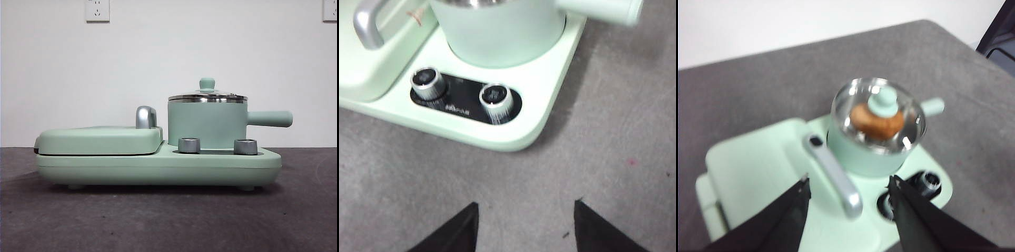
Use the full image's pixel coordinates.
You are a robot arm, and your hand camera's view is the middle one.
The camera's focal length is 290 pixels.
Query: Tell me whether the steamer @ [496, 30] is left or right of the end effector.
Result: Left
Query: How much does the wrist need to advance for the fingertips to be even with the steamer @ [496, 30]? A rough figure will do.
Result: Around 21 cm
